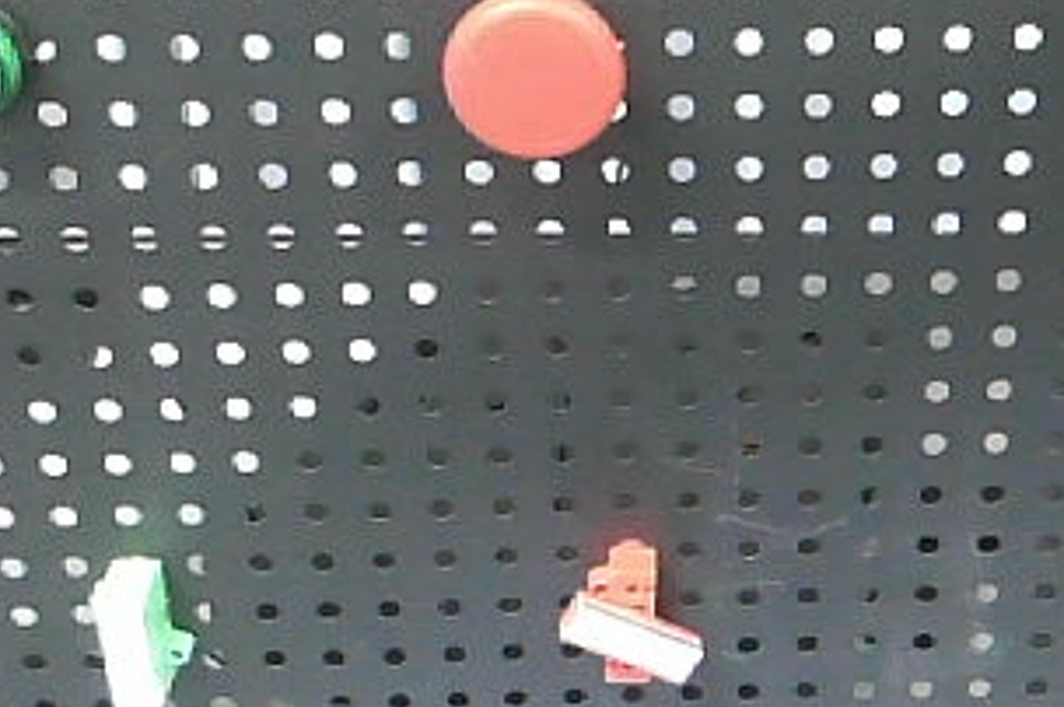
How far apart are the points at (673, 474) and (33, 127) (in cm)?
17.5
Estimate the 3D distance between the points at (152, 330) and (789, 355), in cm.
15.5
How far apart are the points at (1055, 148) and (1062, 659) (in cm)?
15.1
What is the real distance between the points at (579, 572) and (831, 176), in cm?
12.9
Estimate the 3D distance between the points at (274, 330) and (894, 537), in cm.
16.6
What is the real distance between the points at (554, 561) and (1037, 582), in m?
0.13
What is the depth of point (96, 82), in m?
0.39
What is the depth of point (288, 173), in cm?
39.8
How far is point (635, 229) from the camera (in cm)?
41.0
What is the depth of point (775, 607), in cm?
46.0
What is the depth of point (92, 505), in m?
0.44
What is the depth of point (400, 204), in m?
0.40
